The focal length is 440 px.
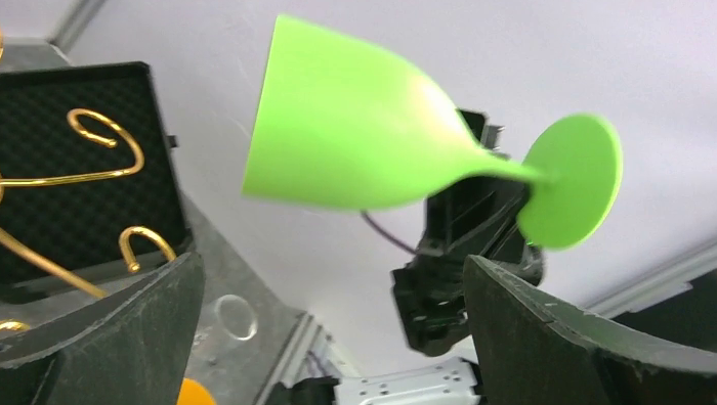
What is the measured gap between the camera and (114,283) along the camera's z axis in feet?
1.951

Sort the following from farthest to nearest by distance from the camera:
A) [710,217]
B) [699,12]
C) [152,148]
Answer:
[710,217] → [699,12] → [152,148]

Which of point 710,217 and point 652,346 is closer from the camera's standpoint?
point 652,346

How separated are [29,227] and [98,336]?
0.526m

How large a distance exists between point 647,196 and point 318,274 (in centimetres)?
60.4

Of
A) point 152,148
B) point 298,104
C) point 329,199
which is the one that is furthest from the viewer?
point 152,148

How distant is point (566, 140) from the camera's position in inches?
9.46

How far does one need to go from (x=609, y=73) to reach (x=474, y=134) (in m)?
0.439

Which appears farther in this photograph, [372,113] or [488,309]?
[372,113]

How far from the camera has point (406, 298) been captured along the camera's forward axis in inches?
17.88

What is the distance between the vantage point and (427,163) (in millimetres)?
199

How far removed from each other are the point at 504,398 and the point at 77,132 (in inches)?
25.17

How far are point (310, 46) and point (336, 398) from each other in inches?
20.96

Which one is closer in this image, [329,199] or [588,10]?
[329,199]

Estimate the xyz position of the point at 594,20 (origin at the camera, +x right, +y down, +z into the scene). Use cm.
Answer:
(35.5, -27.4, 68.1)

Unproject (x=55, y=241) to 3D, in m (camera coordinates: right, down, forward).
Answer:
(-0.347, 0.045, 0.488)

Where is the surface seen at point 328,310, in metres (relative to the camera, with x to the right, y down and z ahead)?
(-0.065, 0.227, 0.926)

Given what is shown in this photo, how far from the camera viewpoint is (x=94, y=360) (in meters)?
0.077

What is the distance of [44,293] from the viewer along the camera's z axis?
18.06 inches

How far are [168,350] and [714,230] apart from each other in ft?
2.949

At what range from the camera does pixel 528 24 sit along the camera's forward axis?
698 millimetres

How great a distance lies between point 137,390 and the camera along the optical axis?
0.306 feet

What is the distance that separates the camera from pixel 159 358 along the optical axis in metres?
0.105
